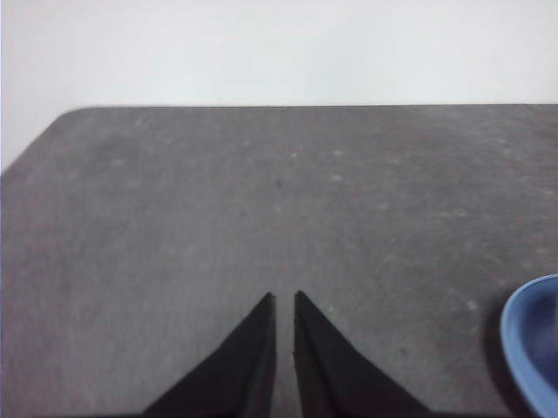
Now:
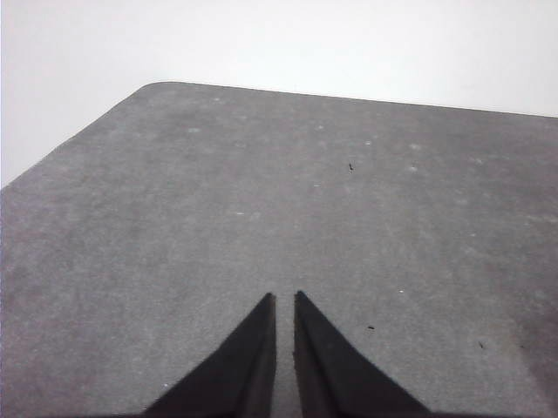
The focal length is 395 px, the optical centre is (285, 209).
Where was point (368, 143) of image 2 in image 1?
[294, 155]
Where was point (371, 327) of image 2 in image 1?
hidden
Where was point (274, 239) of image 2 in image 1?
[209, 275]
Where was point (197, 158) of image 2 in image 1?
[124, 195]
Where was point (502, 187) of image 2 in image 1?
[417, 186]
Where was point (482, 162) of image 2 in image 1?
[399, 162]
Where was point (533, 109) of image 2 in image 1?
[442, 99]
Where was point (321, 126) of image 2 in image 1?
[247, 141]
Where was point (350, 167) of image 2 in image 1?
[279, 184]
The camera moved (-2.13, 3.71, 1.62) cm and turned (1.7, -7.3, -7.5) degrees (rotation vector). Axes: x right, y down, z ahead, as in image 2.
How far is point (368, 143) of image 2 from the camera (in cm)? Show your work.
Match in image 1: (294, 155)
Lens distortion: small
With the camera's turn undone = (294, 155) rotated by (-1.7, 7.3, 7.5) degrees = (351, 171)
Shift in y = 171 − 143 = 28 px
Pixels from centre = 171 − 209 = -38 px
Depth = (focal length × move down − pixels from centre × move ahead) / shift = (395 × 3.71 − (-38) × 1.62) / 28 = (1465.45 − (-61.56)) / 28 = 1527.01 / 28 = 54.5 cm
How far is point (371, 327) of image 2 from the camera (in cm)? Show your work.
Match in image 1: hidden, so can't triangulate
Depth by eye ≈ 27.1 cm
